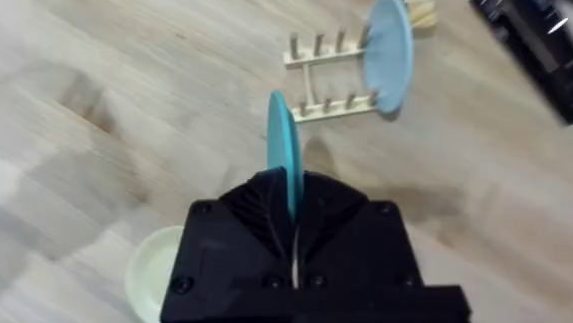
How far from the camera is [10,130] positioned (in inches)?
17.64

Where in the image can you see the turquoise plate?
(283, 159)

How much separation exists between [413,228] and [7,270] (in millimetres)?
465

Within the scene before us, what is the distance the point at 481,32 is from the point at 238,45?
0.945ft

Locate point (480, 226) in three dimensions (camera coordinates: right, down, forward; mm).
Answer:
(215, 73, 407)

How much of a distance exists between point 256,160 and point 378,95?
0.506ft

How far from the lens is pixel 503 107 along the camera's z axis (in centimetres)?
41.8

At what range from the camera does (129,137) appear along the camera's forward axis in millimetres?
439

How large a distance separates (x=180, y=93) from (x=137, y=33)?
0.096m

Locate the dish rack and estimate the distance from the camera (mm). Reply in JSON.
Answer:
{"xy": [332, 73], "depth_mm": 433}

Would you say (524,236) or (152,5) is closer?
(524,236)

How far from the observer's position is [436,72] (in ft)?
1.398

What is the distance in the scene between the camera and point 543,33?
374 millimetres

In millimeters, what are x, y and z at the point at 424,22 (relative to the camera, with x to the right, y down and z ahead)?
(153, -154, 402)

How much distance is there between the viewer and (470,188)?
16.20 inches

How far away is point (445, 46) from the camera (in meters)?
0.428

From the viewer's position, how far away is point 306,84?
432 mm

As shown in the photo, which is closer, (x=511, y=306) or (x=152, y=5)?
(x=511, y=306)

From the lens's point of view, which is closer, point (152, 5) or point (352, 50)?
point (352, 50)
